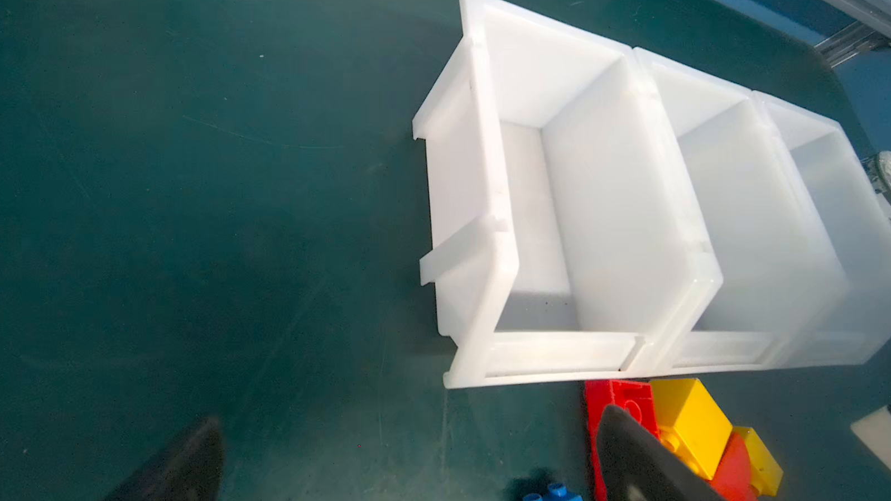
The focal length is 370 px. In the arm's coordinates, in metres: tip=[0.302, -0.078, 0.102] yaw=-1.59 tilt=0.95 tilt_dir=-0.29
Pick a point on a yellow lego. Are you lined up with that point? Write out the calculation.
Yellow lego: at (691, 420)
Where the gripper would land if it went straight down: (334, 403)
Error right in the image ≈ 0.197 m
Error up in the image ≈ -0.011 m
Image right, in the arm's axes = (cos(yaw), sin(yaw)) = (cos(-1.59), sin(-1.59)) = (-0.019, -1.000)
Image up, in the arm's axes = (-sin(yaw), cos(yaw)) = (1.000, -0.019)
Move = error right · image right + error up · image up = 0.197 · (-0.019, -1.000) + (-0.011) · (1.000, -0.019) = (-0.015, -0.197) m
Goal = tip + move = (0.302, -0.078) + (-0.015, -0.197) = (0.287, -0.275) m
Distance to move = √((-0.015)² + (-0.197)²) = 0.198 m
Lined up (within 0.02 m)? 0.198 ≥ 0.02, so no
